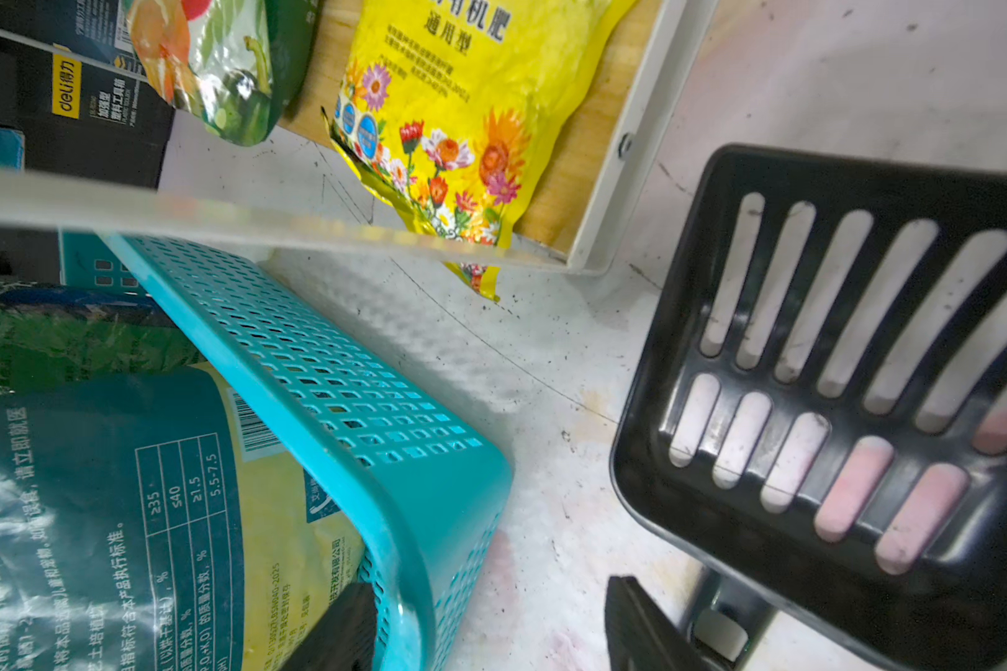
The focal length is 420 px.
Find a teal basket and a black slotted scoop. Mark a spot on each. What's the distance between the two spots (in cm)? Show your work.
Teal basket: at (411, 472), depth ≈ 14.5 cm
Black slotted scoop: at (853, 443), depth ≈ 12.7 cm
Offset in the image plane ≈ 13.9 cm
Depth offset = 14.5 - 12.7 = 1.8 cm
Distance = √(offset in the image plane² + depth offset²) = √(13.9² + 1.8²) = 14.0 cm
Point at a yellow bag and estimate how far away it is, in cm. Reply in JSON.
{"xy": [469, 76], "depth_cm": 13.0}
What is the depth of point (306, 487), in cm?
23.0
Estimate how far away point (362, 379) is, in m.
0.20
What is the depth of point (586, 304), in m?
0.18
